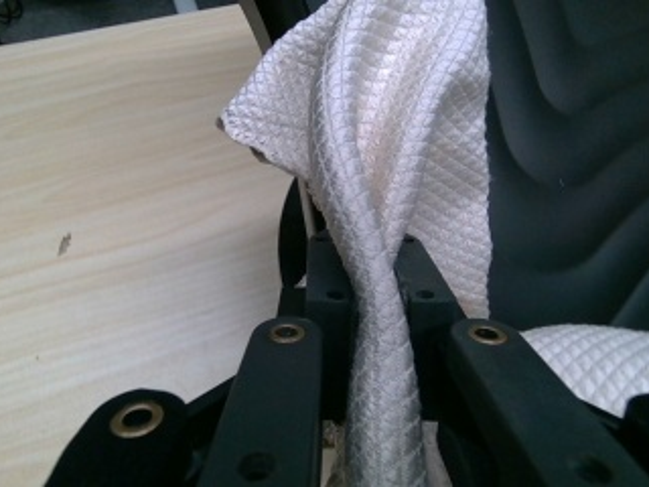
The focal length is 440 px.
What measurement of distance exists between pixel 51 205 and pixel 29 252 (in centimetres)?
3.5

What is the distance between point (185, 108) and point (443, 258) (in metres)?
0.270

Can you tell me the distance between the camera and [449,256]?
0.135 meters

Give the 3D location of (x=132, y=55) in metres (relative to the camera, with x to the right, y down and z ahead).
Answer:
(-0.161, -0.158, 0.367)

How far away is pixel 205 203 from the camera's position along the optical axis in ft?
0.953

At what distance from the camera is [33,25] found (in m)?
1.379

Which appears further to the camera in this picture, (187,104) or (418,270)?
(187,104)

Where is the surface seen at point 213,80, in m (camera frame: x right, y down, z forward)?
(-0.090, -0.133, 0.356)

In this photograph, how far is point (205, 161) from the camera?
1.018 feet

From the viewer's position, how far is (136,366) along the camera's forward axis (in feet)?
0.764

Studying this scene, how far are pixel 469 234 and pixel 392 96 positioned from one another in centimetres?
5.0

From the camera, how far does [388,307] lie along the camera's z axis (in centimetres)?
8.5

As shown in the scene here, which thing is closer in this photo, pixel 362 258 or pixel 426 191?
pixel 362 258

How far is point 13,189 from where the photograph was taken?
0.288 m

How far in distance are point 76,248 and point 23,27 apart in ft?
5.003

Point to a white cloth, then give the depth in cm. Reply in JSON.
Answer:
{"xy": [400, 130], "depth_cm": 10.5}

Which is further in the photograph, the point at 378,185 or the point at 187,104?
the point at 187,104

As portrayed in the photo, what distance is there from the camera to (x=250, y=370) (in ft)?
0.212
